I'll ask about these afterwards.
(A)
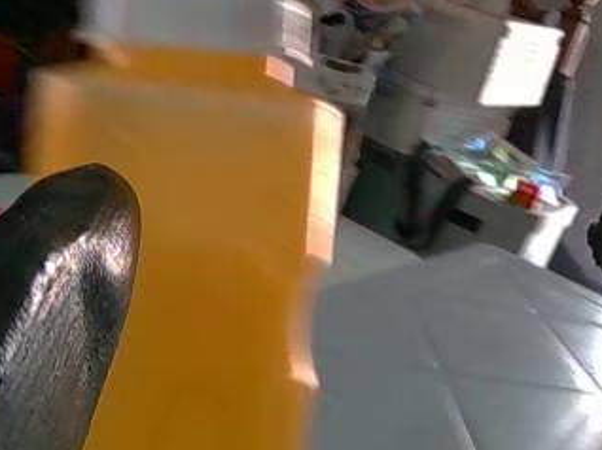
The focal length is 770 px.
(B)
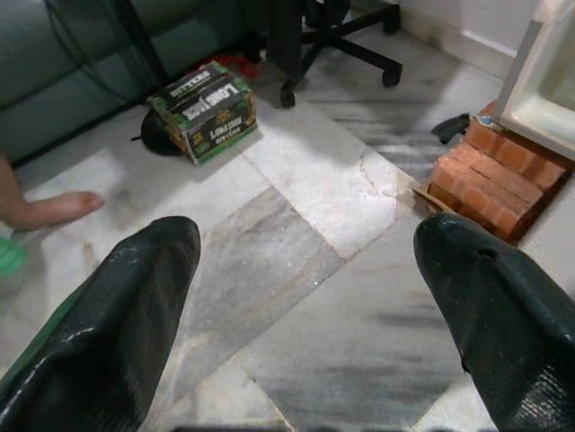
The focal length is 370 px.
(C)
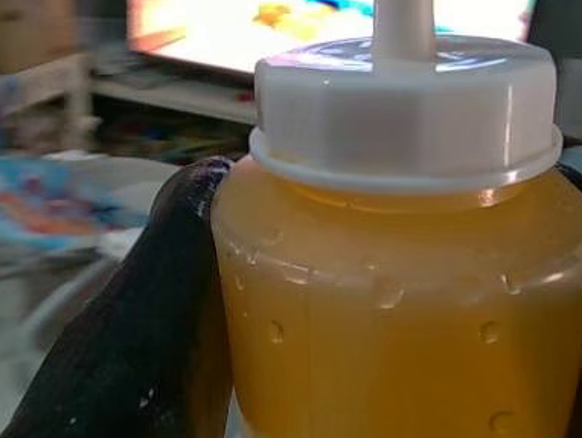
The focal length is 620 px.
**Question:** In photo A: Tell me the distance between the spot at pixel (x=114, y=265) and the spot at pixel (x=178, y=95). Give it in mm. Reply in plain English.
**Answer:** Just about 47mm.

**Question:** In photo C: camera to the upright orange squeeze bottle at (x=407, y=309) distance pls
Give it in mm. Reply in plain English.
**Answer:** Depth: 58mm.

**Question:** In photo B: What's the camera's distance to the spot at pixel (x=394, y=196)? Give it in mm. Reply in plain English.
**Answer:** Estimated at 927mm.

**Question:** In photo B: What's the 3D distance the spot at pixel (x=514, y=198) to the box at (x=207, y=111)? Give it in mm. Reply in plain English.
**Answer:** I'd say 761mm.

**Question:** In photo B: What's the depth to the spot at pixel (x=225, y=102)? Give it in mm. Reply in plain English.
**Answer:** The depth is 994mm.

